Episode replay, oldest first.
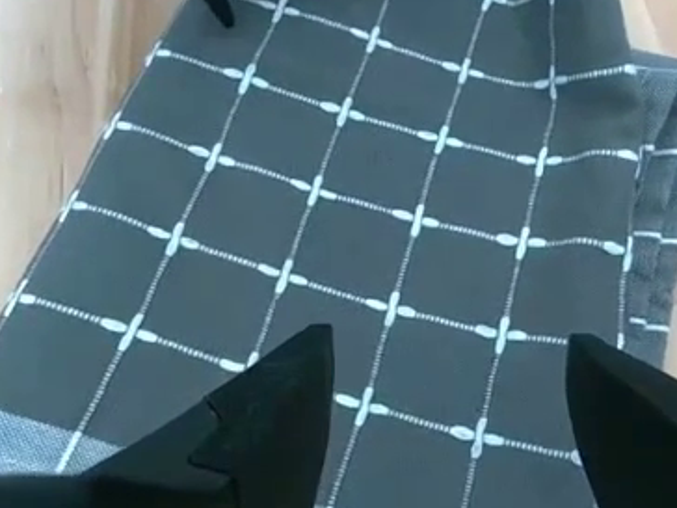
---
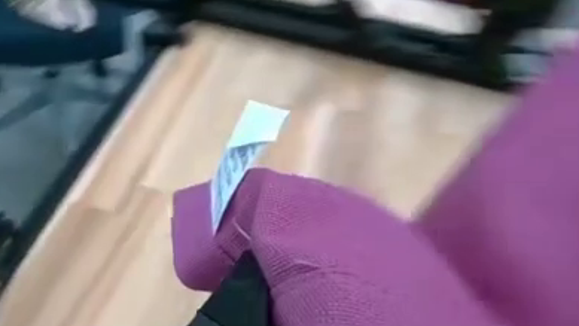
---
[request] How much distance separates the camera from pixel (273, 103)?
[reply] Around 50.2 centimetres.
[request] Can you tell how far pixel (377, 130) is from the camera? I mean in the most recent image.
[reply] I'd say 49.8 centimetres.
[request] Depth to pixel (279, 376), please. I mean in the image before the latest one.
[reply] 8.3 centimetres, roughly.
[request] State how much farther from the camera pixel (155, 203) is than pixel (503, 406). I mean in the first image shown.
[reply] That's about 3.2 centimetres.
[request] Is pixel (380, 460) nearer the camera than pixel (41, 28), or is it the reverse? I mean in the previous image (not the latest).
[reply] Pixel (380, 460), I think.
